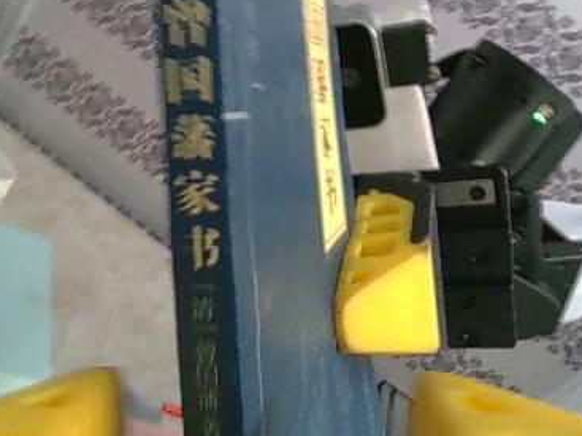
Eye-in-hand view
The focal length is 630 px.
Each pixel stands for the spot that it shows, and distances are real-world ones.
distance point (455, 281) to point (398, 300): 7.1 cm.
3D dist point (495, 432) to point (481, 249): 16.9 cm.
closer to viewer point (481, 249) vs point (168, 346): Point (481, 249).
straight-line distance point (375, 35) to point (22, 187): 61.4 cm.
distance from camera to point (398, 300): 17.6 cm.
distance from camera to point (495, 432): 7.5 cm.
